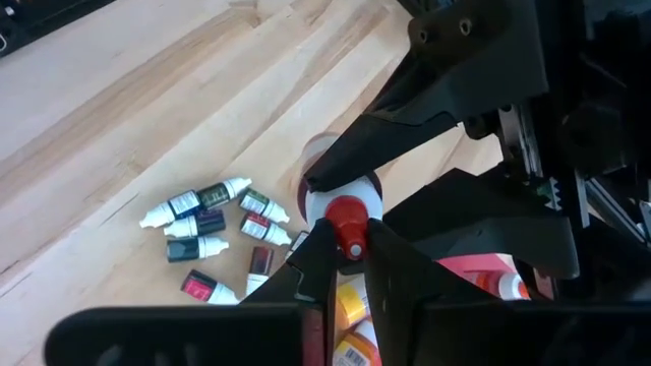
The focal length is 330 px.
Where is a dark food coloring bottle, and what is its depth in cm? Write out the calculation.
Location: (206, 223)
Endpoints: (164, 233), (223, 217)
Apparent span = sqrt((223 - 164)^2 + (233 - 217)^2) = 61 px
Actual span ≈ 4.7 cm
Distance = focal length * actual span / apparent span = 330 * 4.7 / 61 = 25.4 cm
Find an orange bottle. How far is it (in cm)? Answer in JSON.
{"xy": [356, 351], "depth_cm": 28.2}
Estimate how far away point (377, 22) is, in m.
0.443
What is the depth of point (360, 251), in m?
0.099
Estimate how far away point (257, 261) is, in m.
0.286
